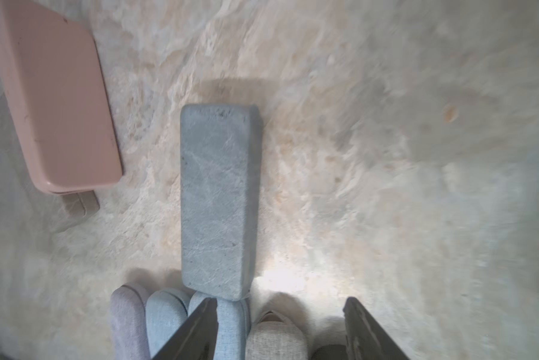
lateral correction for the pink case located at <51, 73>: left
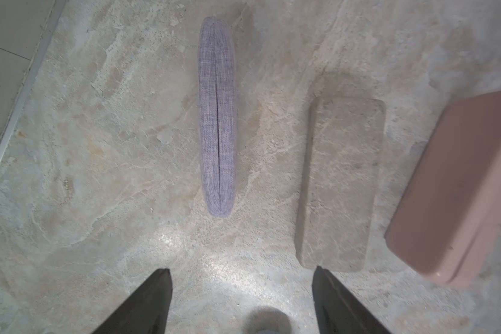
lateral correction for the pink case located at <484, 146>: right
